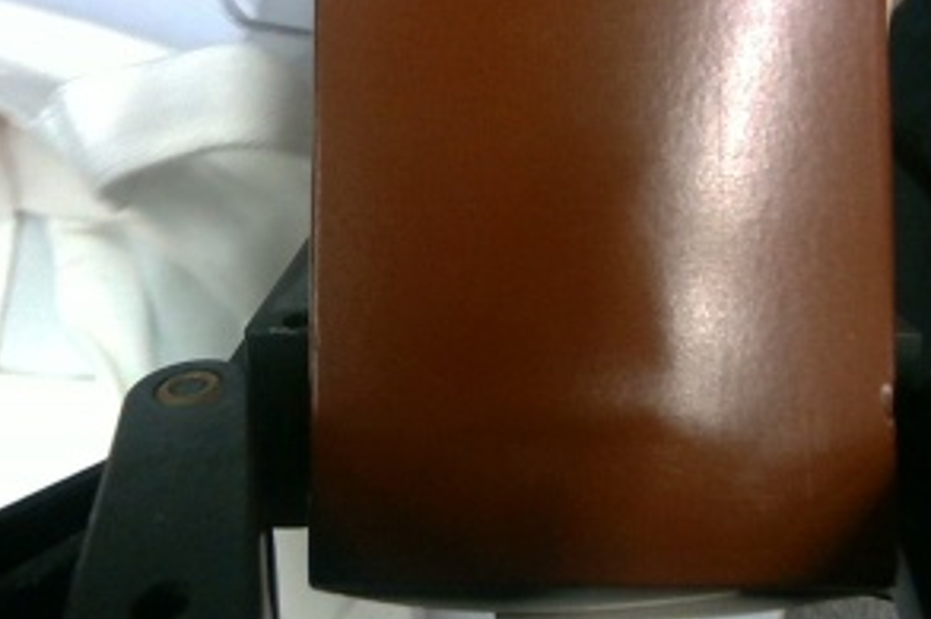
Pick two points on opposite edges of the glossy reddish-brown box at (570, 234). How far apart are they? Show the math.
Actual size ≈ 5.9 cm
Endpoints: (316, 234), (891, 234)
Apparent size = 891 − 316 = 575 px
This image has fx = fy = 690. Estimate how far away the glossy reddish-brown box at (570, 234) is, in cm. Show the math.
Distance = focal length × actual size ÷ apparent size = 690 × 5.9 ÷ 575 = 7.1 cm
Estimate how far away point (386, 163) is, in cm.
7.2
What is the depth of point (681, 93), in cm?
7.1
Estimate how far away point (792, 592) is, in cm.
6.9
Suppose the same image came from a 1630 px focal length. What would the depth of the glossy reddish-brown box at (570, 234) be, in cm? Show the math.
Distance = focal length × actual size ÷ apparent size = 1630 × 5.9 ÷ 575 = 16.7 cm
